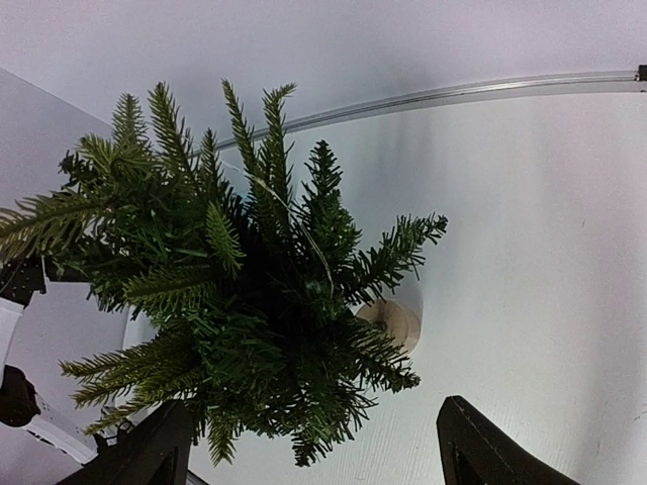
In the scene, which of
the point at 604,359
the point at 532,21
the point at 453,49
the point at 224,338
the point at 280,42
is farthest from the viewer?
the point at 280,42

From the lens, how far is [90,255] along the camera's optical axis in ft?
0.457

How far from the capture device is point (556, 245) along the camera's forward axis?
347 mm

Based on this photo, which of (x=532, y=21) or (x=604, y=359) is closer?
(x=604, y=359)

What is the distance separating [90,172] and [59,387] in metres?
0.855

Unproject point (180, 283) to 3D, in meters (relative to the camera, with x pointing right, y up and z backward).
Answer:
(-0.065, -0.019, -0.158)

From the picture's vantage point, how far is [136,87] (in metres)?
0.626

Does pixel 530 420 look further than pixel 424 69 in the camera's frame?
No

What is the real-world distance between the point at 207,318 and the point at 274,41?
467 mm

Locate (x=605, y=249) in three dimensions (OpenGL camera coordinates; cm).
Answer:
(33.7, -0.7, -30.9)

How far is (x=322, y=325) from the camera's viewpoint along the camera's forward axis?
0.183 metres

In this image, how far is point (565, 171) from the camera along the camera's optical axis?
0.359 meters

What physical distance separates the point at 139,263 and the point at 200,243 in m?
0.032

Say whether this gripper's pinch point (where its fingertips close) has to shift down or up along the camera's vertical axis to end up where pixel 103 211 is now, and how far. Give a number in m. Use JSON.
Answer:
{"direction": "up", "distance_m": 0.065}

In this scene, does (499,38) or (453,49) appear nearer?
(499,38)

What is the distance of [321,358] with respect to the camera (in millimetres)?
180

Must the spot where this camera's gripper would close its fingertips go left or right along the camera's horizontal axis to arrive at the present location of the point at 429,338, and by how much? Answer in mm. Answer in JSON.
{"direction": "right", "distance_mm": 141}

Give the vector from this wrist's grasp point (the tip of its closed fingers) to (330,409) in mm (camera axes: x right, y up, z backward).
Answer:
(8, -32, -69)

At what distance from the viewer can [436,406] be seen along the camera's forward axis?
0.373m

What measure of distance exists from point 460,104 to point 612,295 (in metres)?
0.345

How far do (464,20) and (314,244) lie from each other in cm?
40.3

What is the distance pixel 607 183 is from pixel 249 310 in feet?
1.434

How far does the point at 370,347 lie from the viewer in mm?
186

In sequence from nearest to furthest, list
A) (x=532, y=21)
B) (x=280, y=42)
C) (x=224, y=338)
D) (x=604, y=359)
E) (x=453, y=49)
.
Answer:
(x=224, y=338) → (x=604, y=359) → (x=532, y=21) → (x=453, y=49) → (x=280, y=42)

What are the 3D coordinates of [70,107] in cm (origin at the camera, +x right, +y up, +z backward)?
(-63.8, 35.1, -69.7)

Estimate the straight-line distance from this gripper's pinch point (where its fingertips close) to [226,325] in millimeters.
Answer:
77

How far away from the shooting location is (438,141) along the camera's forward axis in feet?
1.565
